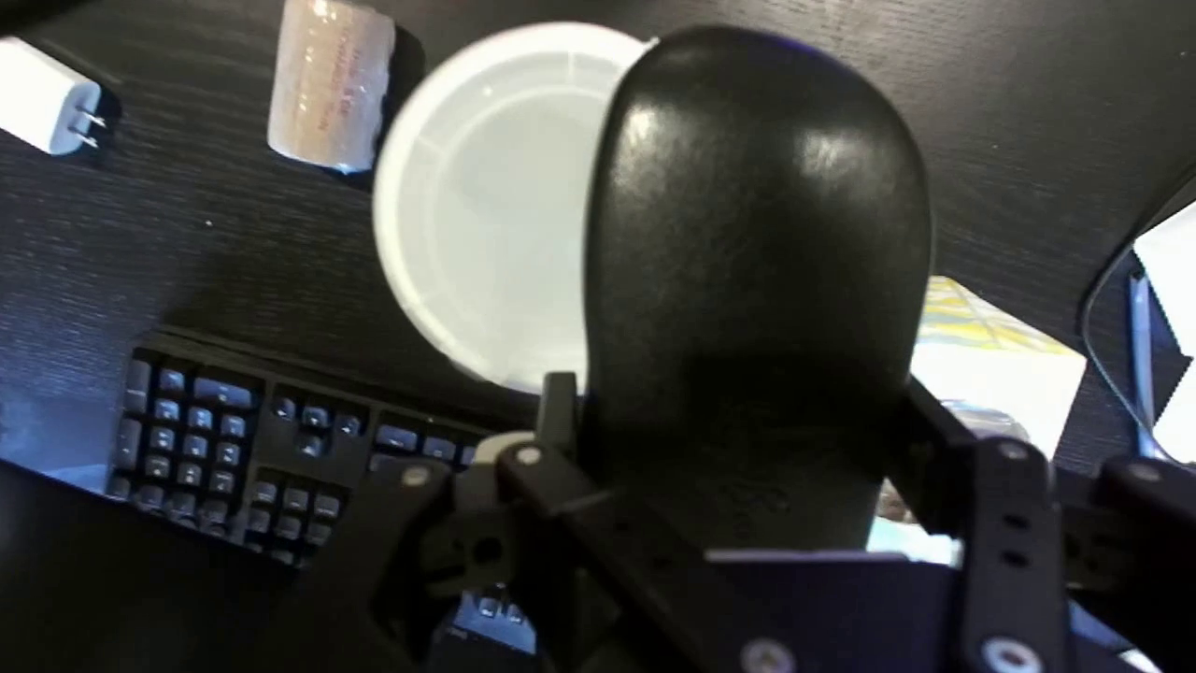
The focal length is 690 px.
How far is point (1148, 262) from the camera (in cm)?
41.7
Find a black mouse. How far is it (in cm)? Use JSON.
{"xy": [757, 216], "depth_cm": 12.8}
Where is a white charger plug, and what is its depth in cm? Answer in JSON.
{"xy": [48, 98], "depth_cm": 34.9}
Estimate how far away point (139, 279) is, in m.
0.411
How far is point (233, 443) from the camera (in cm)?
41.6
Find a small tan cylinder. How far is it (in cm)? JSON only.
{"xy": [332, 85], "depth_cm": 33.2}
